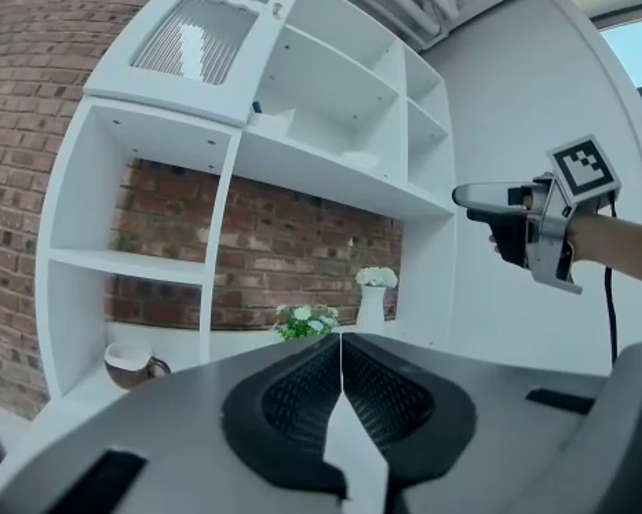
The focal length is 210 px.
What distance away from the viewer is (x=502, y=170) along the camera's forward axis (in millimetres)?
704

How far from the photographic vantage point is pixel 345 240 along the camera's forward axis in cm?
78.8

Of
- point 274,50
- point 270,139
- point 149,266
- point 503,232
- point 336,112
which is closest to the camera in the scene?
point 503,232

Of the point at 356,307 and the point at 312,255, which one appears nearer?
the point at 312,255

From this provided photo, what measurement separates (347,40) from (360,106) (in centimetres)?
31.1

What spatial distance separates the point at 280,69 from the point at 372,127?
341 millimetres

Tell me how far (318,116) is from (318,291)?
0.619 meters

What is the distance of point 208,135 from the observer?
29.9 cm

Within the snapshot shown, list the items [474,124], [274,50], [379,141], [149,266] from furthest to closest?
1. [474,124]
2. [379,141]
3. [274,50]
4. [149,266]

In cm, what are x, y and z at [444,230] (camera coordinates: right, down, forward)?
(43.7, -8.7, 65.9)

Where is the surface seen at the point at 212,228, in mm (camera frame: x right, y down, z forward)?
(-162, -41, 293)

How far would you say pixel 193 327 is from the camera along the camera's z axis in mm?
545

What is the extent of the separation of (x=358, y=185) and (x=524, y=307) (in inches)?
33.44

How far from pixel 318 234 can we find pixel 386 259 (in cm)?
35.8

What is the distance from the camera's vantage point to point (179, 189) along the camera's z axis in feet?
1.672

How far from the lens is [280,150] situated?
37.3 cm

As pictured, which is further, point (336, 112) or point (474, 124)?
point (474, 124)

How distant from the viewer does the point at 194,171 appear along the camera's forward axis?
0.524 m

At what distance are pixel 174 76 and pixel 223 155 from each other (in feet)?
0.562

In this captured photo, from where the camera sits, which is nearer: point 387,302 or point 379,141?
point 379,141

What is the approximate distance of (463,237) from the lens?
2.910ft

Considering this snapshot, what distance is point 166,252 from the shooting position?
50.6 centimetres

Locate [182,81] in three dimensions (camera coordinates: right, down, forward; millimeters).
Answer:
(-231, -272, 235)
